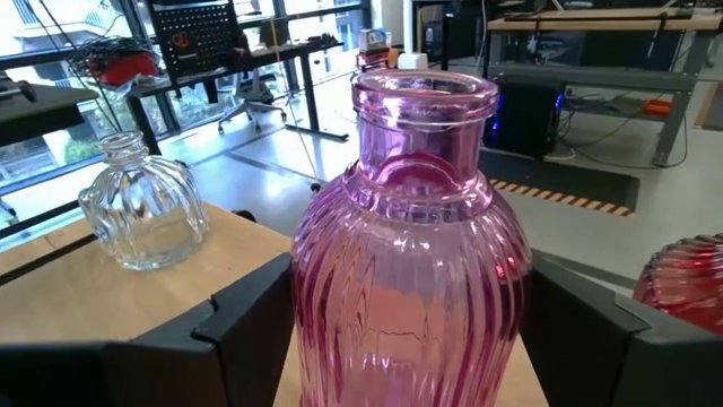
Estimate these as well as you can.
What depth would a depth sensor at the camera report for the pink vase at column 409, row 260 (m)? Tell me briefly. 0.08m.
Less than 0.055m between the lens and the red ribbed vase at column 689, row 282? No.
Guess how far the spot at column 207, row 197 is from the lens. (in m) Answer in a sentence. The depth is 2.47m.
